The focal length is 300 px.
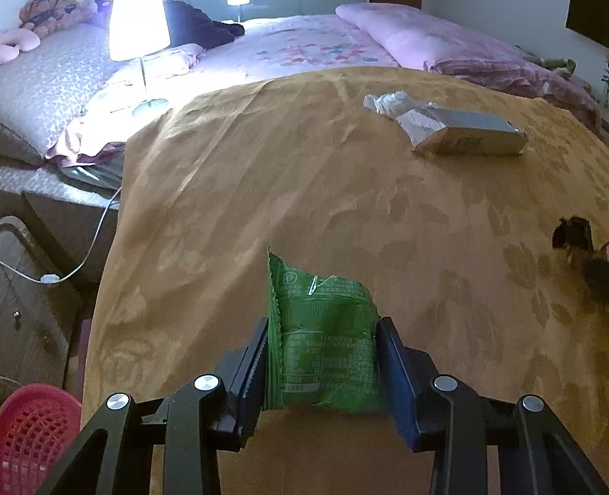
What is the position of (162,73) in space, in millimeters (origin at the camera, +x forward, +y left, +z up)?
(868, 518, 620)

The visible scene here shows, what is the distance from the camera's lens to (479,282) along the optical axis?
5.49 inches

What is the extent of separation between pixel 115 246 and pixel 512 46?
1632mm

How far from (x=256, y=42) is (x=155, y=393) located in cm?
142.4

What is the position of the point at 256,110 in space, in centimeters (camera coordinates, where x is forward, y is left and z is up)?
(26.8, 4.7, 13.1)

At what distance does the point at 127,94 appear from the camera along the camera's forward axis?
31.29 inches

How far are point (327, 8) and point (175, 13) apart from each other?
243.1 centimetres

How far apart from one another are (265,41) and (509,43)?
2.311 meters

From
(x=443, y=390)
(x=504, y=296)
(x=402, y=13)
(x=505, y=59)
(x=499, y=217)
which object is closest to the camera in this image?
(x=443, y=390)

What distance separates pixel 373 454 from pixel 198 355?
0.084 m

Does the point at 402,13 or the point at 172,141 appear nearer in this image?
the point at 172,141

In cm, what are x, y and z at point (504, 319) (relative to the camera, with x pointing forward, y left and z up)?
(12.4, -9.9, -3.6)

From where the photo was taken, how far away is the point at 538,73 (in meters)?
0.609

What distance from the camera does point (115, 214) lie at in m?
0.670

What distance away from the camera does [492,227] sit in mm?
163

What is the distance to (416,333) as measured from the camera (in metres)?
0.125

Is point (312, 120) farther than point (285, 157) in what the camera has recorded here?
Yes

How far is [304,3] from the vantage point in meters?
2.598

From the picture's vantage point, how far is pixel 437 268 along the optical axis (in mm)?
147

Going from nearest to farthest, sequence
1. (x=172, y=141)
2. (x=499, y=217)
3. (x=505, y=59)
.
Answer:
(x=499, y=217) < (x=172, y=141) < (x=505, y=59)

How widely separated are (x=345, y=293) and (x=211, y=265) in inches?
3.03

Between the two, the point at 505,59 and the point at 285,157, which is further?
the point at 505,59

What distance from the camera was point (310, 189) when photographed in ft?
0.618
